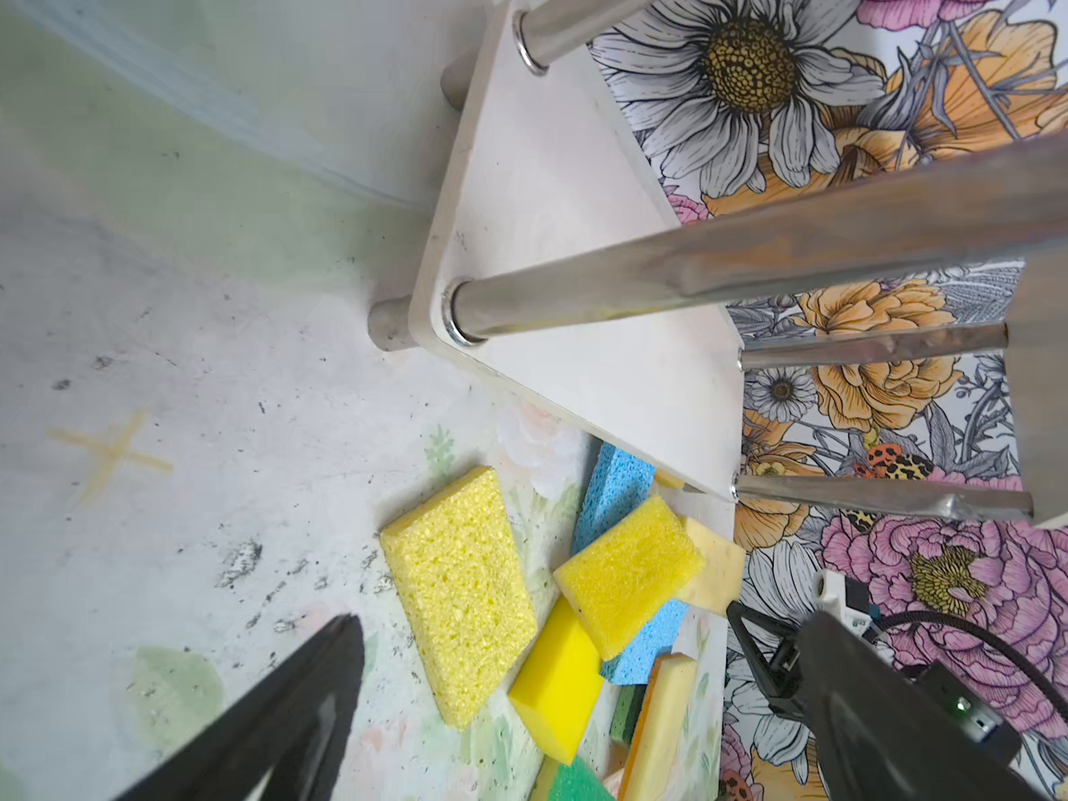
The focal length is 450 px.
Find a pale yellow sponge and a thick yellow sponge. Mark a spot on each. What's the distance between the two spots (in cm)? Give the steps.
Pale yellow sponge: at (713, 588), depth: about 47.1 cm
Thick yellow sponge: at (446, 546), depth: about 25.4 cm
Offset across the image: about 24.1 cm
Depth offset = 47.1 - 25.4 = 21.7 cm
Distance = sqrt(offset across the image^2 + depth offset^2) = sqrt(24.1^2 + 21.7^2) = 32.4 cm
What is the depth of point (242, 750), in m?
0.061
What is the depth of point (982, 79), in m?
0.430
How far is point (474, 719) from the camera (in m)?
0.286
